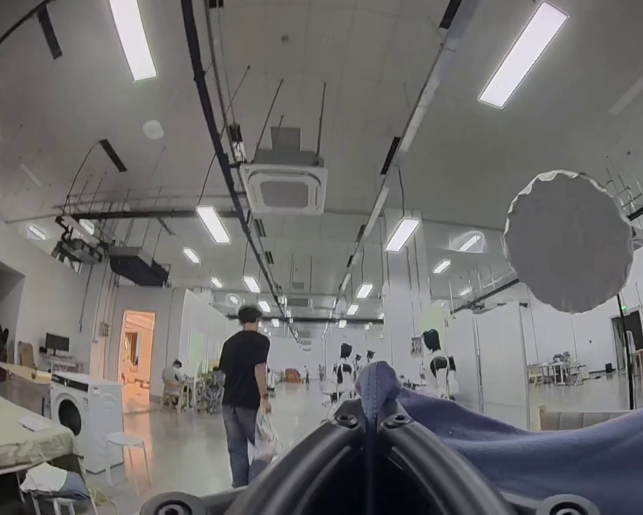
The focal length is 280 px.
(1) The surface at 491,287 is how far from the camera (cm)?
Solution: about 910.5 cm
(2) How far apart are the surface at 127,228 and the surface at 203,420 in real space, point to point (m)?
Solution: about 5.626 m
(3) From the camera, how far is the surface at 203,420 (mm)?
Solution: about 5066 mm
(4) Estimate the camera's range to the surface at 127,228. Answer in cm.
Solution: about 711.4 cm
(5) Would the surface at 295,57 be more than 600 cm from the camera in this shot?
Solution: no
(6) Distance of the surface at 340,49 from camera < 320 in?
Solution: yes
